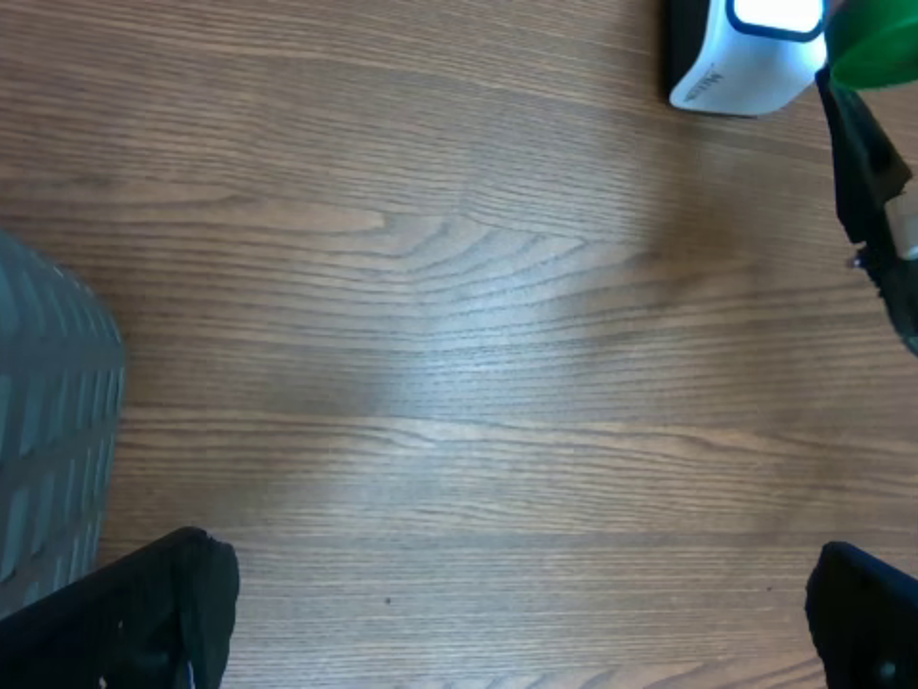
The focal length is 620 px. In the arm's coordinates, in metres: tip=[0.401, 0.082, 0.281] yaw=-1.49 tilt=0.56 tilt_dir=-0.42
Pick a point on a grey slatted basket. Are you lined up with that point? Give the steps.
Grey slatted basket: pixel (12, 353)
Going straight down, the gripper lands at: (373, 413)
Gap right in the image: about -0.113 m
Gap up in the image: about 0.032 m
Image right, in the arm's axes = (cos(yaw), sin(yaw)) = (cos(-1.49), sin(-1.49)) = (0.081, -0.997)
Image up, in the arm's axes = (-sin(yaw), cos(yaw)) = (0.997, 0.081)
Move = gap right * image right + gap up * image up = -0.113 * (0.081, -0.997) + 0.032 * (0.997, 0.081) = (0.023, 0.115) m
Target = tip + move = (0.401, 0.082) + (0.023, 0.115) = (0.424, 0.197) m
Distance to move = sqrt(0.023^2 + 0.115^2) = 0.117 m
Lined up (within 0.02 m)? 0.117 >= 0.02, so no
